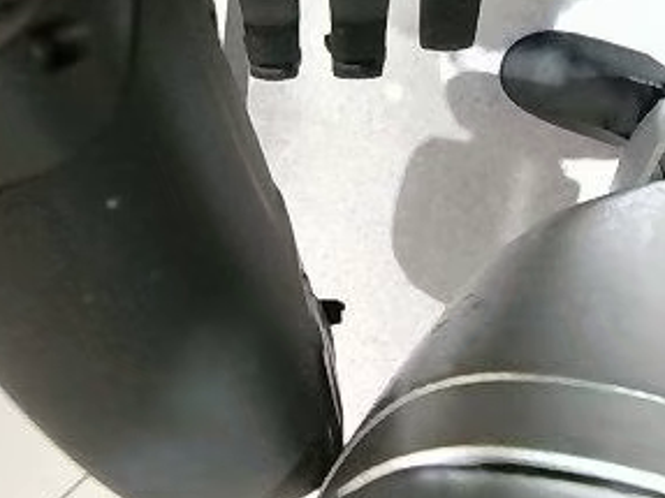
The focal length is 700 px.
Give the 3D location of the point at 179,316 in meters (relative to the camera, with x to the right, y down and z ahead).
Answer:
(-0.014, 0.006, 0.066)

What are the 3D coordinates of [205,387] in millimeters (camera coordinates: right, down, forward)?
(-13, 14, 72)

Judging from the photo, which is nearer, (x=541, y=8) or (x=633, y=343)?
(x=633, y=343)

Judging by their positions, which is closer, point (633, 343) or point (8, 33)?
point (8, 33)

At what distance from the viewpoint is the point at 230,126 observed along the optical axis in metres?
0.065

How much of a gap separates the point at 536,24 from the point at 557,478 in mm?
599

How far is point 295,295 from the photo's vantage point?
0.080 meters

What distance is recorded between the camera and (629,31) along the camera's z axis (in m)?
0.587

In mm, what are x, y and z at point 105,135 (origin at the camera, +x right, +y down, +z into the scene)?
(-17, -9, 52)

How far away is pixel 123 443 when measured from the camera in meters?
0.075

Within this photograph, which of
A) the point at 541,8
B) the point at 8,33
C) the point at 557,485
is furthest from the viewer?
the point at 541,8

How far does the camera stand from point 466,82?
66.3 cm

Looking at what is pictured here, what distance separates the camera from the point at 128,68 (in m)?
0.051

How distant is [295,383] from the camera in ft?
0.267

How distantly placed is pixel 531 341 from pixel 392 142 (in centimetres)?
63.5

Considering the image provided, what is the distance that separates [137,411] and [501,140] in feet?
2.103

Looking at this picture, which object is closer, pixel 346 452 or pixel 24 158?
pixel 24 158

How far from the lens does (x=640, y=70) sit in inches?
20.73

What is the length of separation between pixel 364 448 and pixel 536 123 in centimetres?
61.9

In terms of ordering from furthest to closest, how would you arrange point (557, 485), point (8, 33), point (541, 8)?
point (541, 8) > point (557, 485) > point (8, 33)

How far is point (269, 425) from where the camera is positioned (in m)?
0.081

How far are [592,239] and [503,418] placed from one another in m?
0.056

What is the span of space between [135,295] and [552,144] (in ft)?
2.109
